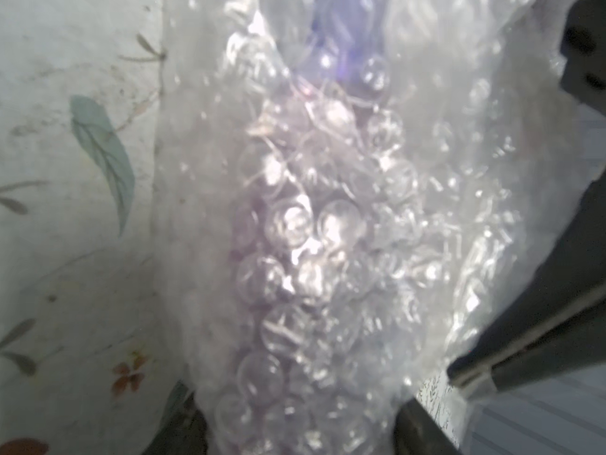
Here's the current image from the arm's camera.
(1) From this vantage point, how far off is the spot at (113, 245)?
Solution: 0.083 metres.
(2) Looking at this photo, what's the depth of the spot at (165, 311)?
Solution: 0.095 metres.
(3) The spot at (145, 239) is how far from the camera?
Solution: 0.089 metres.
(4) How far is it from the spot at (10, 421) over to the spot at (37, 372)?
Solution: 0.010 metres.
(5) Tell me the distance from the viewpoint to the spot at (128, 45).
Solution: 0.078 metres.
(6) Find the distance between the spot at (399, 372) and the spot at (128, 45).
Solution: 0.104 metres.
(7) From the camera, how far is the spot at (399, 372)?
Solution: 0.083 metres.
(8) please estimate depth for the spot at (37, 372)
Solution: 0.075 metres.
